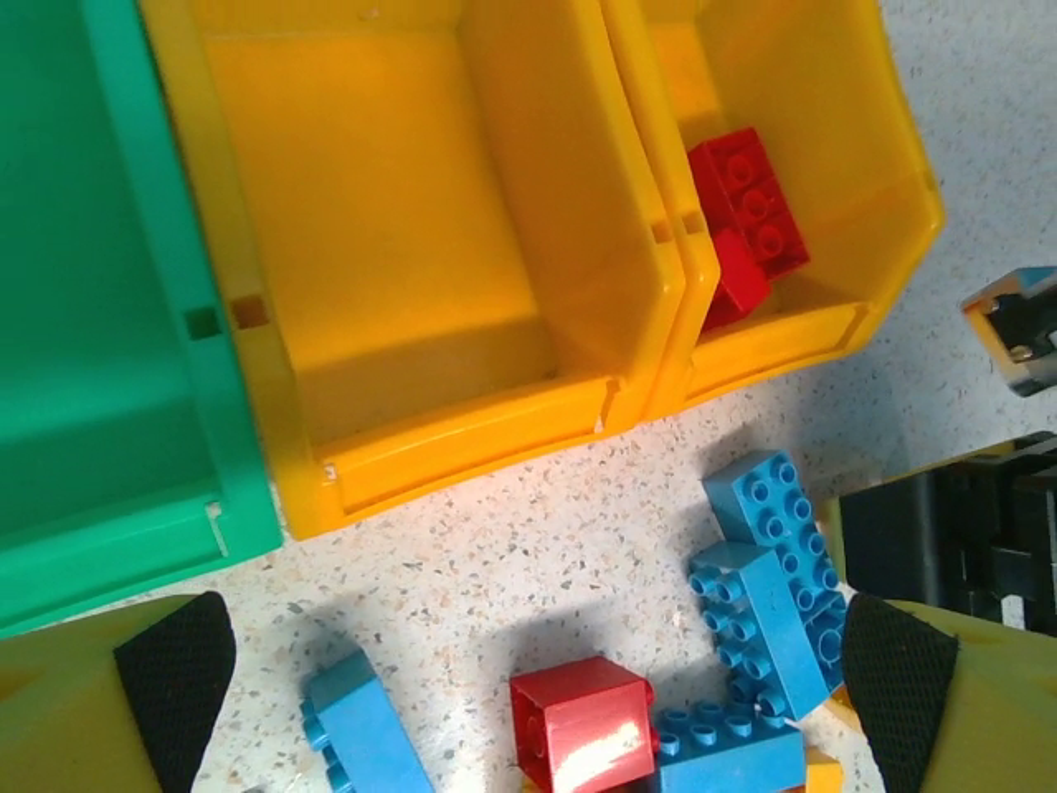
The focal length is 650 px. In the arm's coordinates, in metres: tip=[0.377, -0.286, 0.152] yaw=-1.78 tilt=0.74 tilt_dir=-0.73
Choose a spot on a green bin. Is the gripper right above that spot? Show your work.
Green bin: pixel (99, 331)
Where the gripper would land: (373, 552)
Error right in the picture ≈ -0.086 m
Error up in the picture ≈ 0.069 m
Picture right, in the arm's axes = (cos(yaw), sin(yaw)) = (cos(-1.78), sin(-1.78)) = (-0.208, -0.978)
Picture up, in the arm's axes = (-sin(yaw), cos(yaw)) = (0.978, -0.208)
Move = error right × picture right + error up × picture up = -0.086 × (-0.208, -0.978) + 0.069 × (0.978, -0.208) = (0.085, 0.070) m
Goal = tip + move = (0.377, -0.286) + (0.085, 0.070) = (0.462, -0.216) m
Length of the move = √(0.085² + 0.070²) = 0.110 m
Lined up (within 0.02 m)? 0.110 ≥ 0.02, so no
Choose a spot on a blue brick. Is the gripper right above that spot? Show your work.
Blue brick: pixel (364, 729)
Where the gripper would land: (373, 552)
Error right in the picture ≈ -0.007 m
Error up in the picture ≈ -0.046 m
Picture right, in the arm's axes = (cos(yaw), sin(yaw)) = (cos(-1.78), sin(-1.78)) = (-0.208, -0.978)
Picture up, in the arm's axes = (-sin(yaw), cos(yaw)) = (0.978, -0.208)
Move = error right × picture right + error up × picture up = -0.007 × (-0.208, -0.978) + (-0.046) × (0.978, -0.208) = (-0.044, 0.016) m
Goal = tip + move = (0.377, -0.286) + (-0.044, 0.016) = (0.333, -0.270) m
Length of the move = √((-0.044)² + 0.016²) = 0.047 m
Lined up (within 0.02 m)? 0.047 ≥ 0.02, so no
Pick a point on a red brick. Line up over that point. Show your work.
Red brick: pixel (578, 729)
Where the gripper would land: (373, 552)
Error right in the picture ≈ 0.062 m
Error up in the picture ≈ -0.055 m
Picture right, in the arm's axes = (cos(yaw), sin(yaw)) = (cos(-1.78), sin(-1.78)) = (-0.208, -0.978)
Picture up, in the arm's axes = (-sin(yaw), cos(yaw)) = (0.978, -0.208)
Move = error right × picture right + error up × picture up = 0.062 × (-0.208, -0.978) + (-0.055) × (0.978, -0.208) = (-0.067, -0.049) m
Goal = tip + move = (0.377, -0.286) + (-0.067, -0.049) = (0.310, -0.335) m
Length of the move = √((-0.067)² + (-0.049)²) = 0.083 m
Lined up before moving (within 0.02 m)? 0.083 ≥ 0.02, so no
